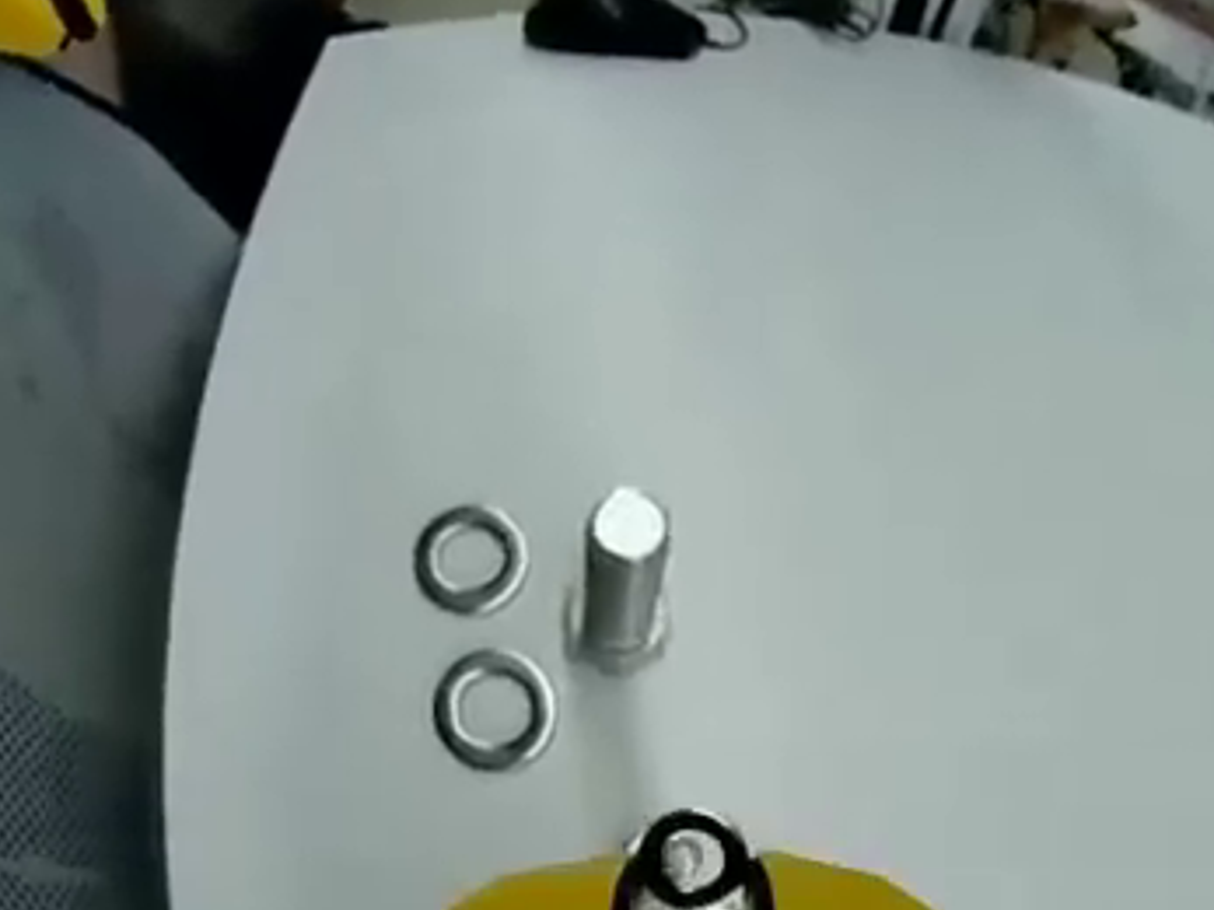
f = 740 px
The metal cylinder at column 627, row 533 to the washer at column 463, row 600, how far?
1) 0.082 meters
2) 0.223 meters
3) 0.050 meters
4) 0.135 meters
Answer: 1) 0.082 meters
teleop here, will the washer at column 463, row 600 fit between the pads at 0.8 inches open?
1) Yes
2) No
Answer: 2) No
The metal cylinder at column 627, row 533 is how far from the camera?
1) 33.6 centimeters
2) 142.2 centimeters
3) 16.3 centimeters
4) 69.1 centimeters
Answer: 3) 16.3 centimeters
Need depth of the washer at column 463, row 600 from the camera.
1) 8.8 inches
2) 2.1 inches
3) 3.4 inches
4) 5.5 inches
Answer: 1) 8.8 inches
